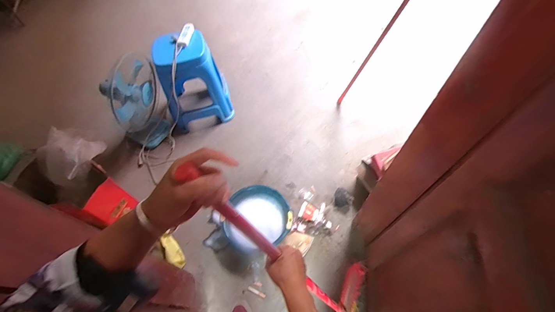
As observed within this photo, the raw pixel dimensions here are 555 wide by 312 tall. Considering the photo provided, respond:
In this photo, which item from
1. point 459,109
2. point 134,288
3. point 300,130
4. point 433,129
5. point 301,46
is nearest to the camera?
point 134,288

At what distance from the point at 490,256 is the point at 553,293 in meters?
0.111

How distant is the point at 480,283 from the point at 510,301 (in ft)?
0.205

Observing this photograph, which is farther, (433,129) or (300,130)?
(300,130)

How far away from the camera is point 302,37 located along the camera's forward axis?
6.872 ft

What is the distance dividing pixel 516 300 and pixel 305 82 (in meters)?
1.591

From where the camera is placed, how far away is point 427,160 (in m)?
0.669

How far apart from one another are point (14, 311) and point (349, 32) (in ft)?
8.169

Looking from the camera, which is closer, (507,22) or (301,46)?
(507,22)

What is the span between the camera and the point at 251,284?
1.143 meters

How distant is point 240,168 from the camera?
4.853 ft

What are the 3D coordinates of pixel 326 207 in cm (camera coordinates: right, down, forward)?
(25.3, 26.7, 132.7)

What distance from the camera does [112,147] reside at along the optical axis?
154.9 cm

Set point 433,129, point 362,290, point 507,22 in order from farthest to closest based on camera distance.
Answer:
point 362,290 > point 433,129 > point 507,22

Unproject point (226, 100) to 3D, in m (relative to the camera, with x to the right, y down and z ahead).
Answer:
(-0.298, -0.328, 1.515)

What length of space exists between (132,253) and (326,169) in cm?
123.5

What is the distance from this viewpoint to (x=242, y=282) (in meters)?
1.151

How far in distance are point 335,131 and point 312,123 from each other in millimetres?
153

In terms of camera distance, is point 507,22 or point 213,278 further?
point 213,278

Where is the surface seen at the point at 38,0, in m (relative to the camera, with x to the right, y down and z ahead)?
(-1.691, -1.097, 1.818)

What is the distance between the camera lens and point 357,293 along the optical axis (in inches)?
41.72

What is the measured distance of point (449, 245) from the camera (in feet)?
1.857

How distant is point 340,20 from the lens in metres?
2.318
